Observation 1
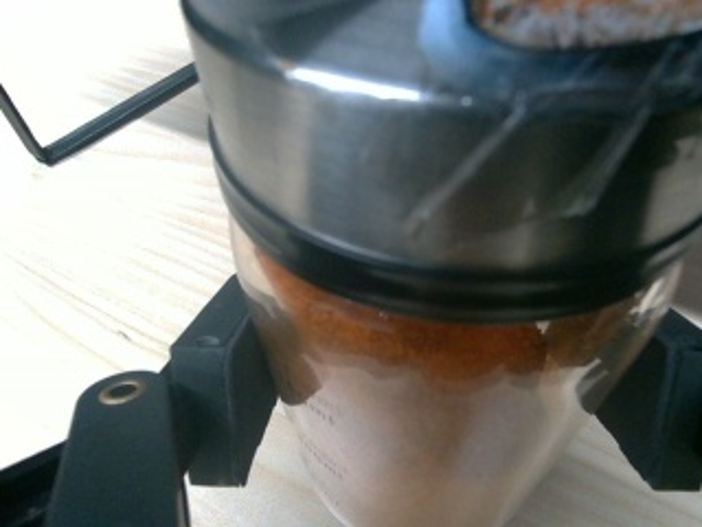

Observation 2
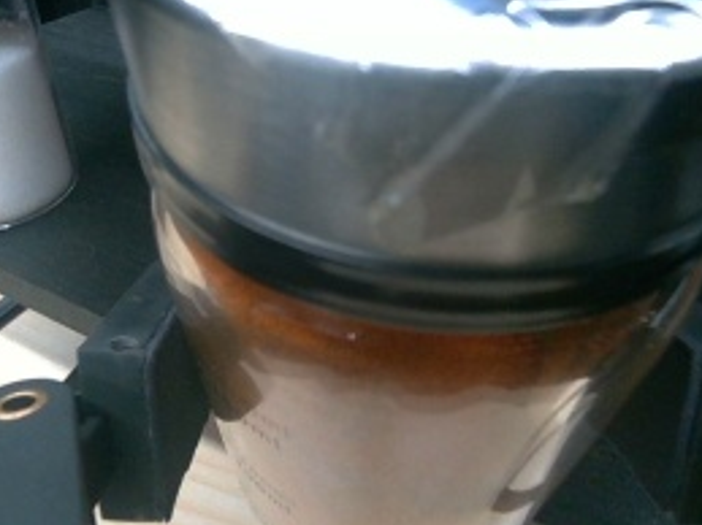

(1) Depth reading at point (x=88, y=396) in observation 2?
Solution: 0.070 m
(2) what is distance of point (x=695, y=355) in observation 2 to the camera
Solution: 0.072 m
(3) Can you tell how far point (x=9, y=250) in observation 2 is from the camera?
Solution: 0.168 m
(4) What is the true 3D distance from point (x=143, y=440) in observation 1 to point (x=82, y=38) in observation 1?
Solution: 0.482 m
